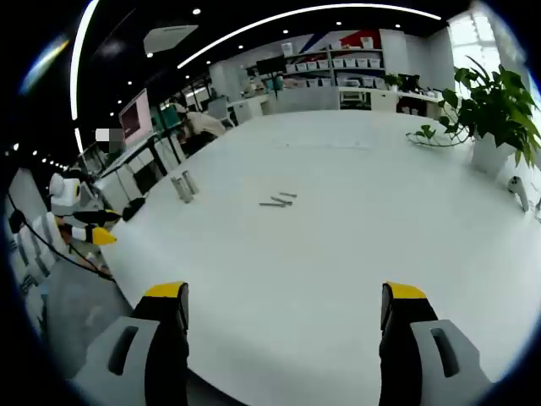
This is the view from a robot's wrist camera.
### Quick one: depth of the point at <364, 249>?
0.217 m.

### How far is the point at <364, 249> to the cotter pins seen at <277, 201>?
0.182 m.

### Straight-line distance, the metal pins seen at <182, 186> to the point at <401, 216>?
0.478 m.

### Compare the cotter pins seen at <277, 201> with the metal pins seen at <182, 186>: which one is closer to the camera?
The cotter pins.

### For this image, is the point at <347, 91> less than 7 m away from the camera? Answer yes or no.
Yes.

